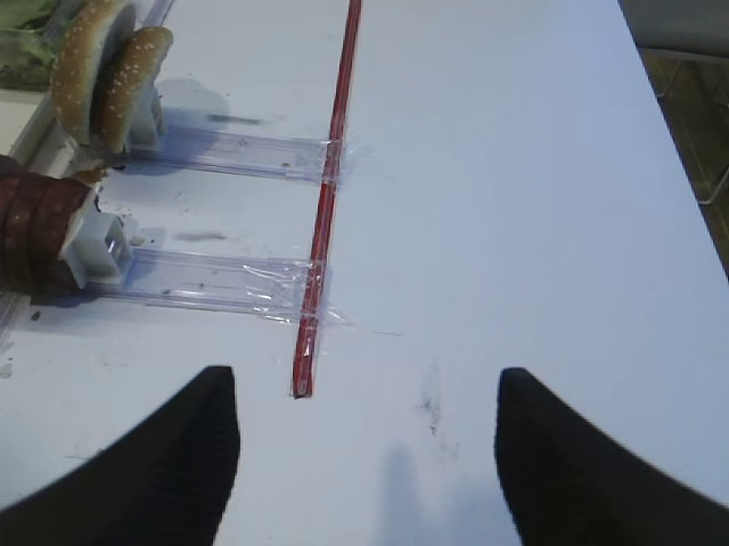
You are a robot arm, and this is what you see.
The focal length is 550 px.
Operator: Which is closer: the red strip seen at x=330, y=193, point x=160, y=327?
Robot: Point x=160, y=327
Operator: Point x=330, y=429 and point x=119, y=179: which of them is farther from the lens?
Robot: Point x=119, y=179
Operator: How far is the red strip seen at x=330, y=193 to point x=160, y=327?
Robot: 0.134 m
